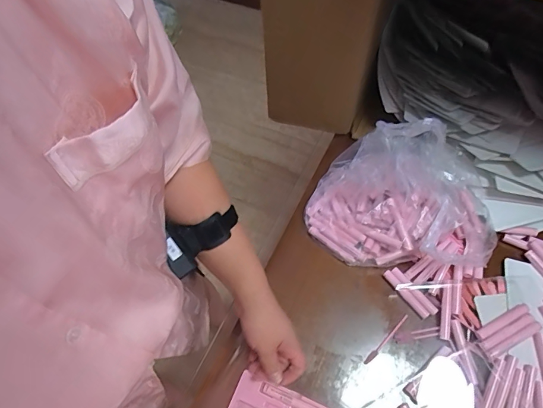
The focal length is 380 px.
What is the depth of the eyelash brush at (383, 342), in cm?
55.9
